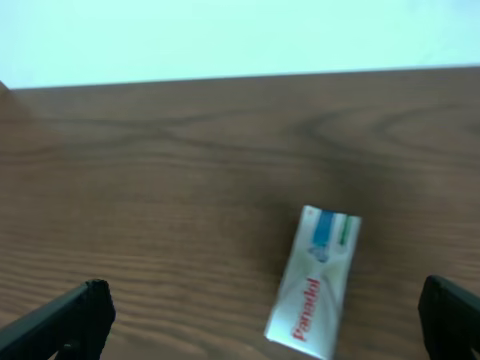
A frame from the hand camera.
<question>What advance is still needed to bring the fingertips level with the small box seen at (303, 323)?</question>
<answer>Approx. 10.7 centimetres.</answer>
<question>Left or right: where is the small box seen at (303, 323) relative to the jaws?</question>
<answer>Right.</answer>
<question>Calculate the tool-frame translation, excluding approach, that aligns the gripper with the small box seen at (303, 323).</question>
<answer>Right: 3.6 centimetres, then down: 13.9 centimetres.</answer>
